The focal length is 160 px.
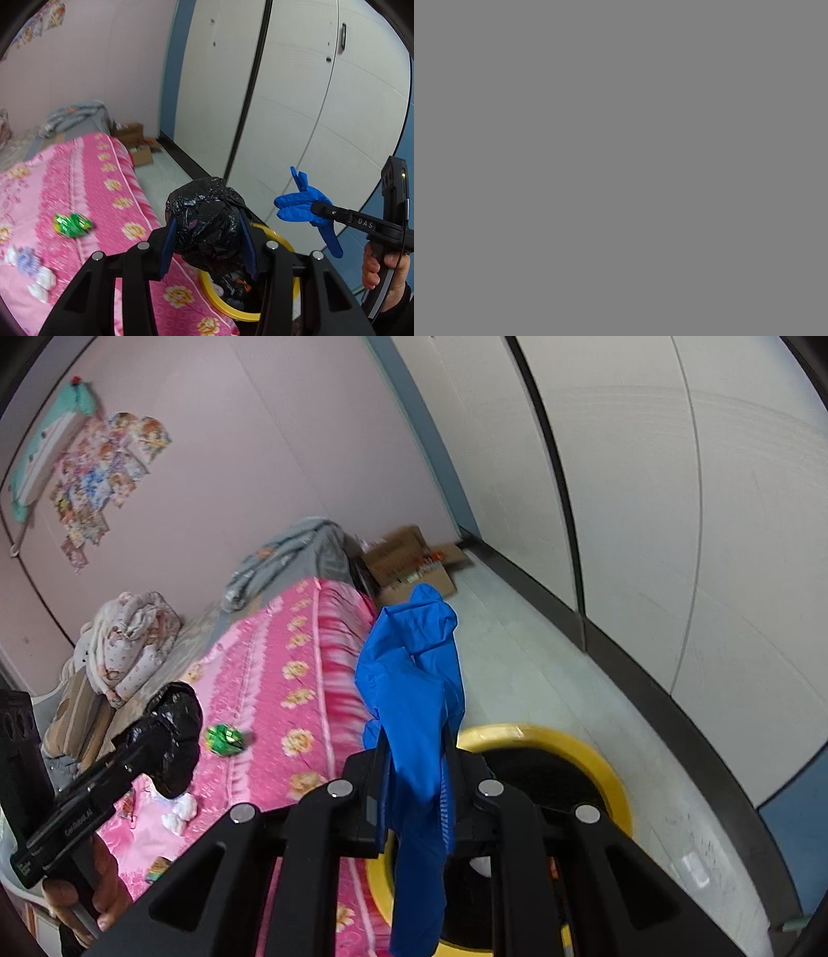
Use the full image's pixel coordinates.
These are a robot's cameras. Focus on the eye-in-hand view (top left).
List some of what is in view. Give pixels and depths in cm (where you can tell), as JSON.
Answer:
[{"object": "crumpled black plastic bag", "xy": [207, 222], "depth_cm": 9.7}, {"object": "yellow-rimmed bin", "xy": [225, 307], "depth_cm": 23.0}, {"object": "glove", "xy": [302, 206], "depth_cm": 20.0}, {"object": "green wrapper", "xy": [72, 225]}]

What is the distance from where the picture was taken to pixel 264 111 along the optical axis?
704mm

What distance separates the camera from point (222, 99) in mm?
895

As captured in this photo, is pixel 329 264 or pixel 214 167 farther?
pixel 214 167

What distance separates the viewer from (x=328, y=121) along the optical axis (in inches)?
18.56

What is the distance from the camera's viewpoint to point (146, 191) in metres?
1.210

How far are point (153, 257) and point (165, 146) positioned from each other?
5.833ft

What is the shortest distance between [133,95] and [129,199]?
142.5 cm

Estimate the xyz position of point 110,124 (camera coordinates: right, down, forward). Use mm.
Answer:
(-928, -489, 1261)

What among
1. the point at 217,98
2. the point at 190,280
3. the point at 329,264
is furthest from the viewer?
the point at 217,98

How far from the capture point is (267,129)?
0.720m

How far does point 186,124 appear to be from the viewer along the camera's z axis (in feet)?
4.169

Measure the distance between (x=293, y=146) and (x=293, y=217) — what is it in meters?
0.541

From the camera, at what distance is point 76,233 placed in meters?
0.221

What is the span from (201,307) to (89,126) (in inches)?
43.64

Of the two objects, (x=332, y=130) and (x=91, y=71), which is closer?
(x=332, y=130)

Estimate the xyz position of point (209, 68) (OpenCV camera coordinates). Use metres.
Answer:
(0.014, -0.725, 0.892)

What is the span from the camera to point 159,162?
1.571m
